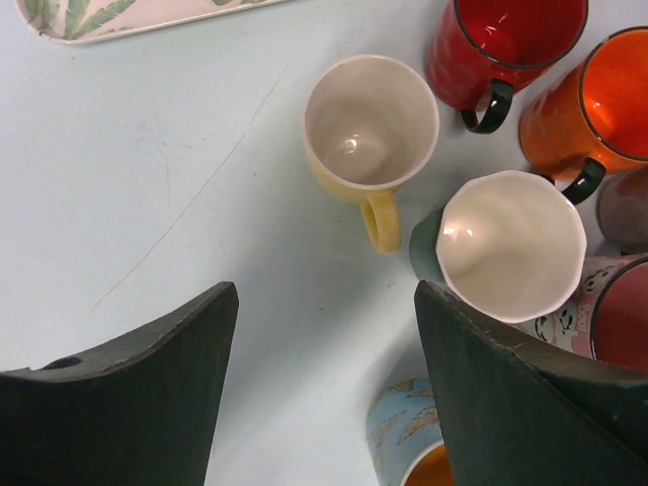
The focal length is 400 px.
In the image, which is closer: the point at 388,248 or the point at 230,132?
the point at 388,248

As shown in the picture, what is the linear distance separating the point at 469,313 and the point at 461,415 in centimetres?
2.7

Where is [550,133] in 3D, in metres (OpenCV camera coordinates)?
(0.162, -0.082, 0.287)

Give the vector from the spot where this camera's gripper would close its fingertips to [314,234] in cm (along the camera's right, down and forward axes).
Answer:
(-1.0, -2.6, 17.5)

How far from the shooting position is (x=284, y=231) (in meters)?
0.324

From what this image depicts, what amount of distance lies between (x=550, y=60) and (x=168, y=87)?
0.286 metres

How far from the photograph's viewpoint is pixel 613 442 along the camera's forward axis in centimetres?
5.3

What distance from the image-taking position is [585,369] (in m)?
0.070

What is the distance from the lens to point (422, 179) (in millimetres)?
329

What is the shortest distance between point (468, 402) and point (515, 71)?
23.0 centimetres

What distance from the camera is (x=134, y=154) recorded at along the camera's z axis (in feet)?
1.066

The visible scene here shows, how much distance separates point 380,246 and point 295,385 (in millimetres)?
147

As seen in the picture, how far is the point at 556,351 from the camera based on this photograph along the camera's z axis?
84 mm

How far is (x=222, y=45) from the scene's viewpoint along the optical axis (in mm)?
332

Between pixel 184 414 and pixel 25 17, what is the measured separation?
0.370m

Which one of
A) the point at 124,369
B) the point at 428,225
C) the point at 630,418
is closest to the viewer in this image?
the point at 630,418

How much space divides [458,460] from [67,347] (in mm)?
324

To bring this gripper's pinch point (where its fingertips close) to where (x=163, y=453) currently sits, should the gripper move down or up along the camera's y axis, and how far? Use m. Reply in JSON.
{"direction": "down", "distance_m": 0.028}

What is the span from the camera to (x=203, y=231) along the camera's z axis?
12.70 inches

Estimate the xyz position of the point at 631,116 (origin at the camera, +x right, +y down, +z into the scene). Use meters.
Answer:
(0.229, -0.097, 0.296)

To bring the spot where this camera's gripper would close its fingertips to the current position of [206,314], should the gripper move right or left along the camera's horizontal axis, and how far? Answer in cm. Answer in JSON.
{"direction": "left", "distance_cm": 3.3}

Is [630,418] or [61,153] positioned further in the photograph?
[61,153]

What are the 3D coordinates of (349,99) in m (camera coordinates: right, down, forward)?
(0.015, -0.099, 0.270)

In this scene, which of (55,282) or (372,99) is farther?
(55,282)

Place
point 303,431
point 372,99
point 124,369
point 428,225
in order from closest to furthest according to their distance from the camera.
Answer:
point 124,369 → point 428,225 → point 372,99 → point 303,431

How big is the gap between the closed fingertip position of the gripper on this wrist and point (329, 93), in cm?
14.9

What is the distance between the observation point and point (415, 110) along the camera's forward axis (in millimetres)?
250
